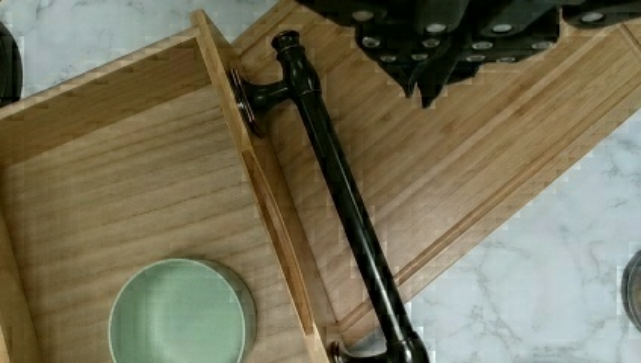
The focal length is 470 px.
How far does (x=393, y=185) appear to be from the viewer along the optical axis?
0.428 m

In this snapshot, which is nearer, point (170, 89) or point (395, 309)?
point (395, 309)

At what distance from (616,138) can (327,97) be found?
263 mm

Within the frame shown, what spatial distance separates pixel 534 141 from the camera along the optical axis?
0.418 meters

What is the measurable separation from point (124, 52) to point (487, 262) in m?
0.419

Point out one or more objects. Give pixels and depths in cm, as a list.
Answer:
- long black handle (340, 188): 35.8 cm

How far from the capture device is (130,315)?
397mm

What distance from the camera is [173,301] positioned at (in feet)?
1.370

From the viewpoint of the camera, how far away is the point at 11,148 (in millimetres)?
427

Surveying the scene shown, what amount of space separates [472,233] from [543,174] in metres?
0.082

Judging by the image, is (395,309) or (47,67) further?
(47,67)

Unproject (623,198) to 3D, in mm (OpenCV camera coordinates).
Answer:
(263, 20, 416)

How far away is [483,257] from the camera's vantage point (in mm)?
425

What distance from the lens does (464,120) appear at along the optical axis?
428 mm

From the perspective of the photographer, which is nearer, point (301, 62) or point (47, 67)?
point (301, 62)

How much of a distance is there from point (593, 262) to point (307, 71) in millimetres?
302

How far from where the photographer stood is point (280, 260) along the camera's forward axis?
0.333 meters

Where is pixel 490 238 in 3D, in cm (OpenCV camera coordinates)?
(14.8, 5.6, 42.6)
